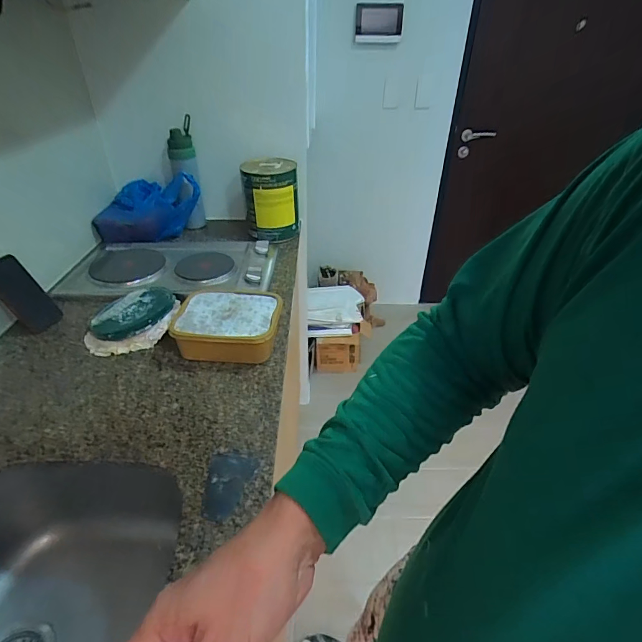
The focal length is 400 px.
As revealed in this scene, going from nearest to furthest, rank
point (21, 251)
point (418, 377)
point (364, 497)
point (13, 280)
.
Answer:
point (364, 497), point (418, 377), point (13, 280), point (21, 251)

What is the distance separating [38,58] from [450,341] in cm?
134.3

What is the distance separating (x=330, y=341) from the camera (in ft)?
6.327

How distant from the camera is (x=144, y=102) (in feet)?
3.738

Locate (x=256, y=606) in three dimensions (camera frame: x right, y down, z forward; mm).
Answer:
(-38, 170, 240)

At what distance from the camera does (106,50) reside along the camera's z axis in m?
1.052

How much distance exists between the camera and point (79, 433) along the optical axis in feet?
2.091

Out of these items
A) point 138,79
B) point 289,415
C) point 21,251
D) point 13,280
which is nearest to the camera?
point 13,280

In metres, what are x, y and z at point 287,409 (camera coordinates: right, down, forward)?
(-0.158, 0.419, 1.915)

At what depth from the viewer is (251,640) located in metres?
0.232

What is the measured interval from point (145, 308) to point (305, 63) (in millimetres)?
741

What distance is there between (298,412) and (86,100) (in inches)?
56.53

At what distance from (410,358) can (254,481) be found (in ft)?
1.117

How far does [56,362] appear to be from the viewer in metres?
0.772

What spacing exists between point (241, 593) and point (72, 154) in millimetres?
1372

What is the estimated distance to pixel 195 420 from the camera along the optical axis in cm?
66.2

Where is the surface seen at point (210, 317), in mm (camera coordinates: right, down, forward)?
(-217, -7, 789)

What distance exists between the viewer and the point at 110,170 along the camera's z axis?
125.7 centimetres

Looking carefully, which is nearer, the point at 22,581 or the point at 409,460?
the point at 409,460

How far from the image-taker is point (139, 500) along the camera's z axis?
0.709 m

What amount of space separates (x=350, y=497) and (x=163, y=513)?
1.823ft

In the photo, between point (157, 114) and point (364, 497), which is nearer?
point (364, 497)

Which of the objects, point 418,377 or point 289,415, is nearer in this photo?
point 418,377
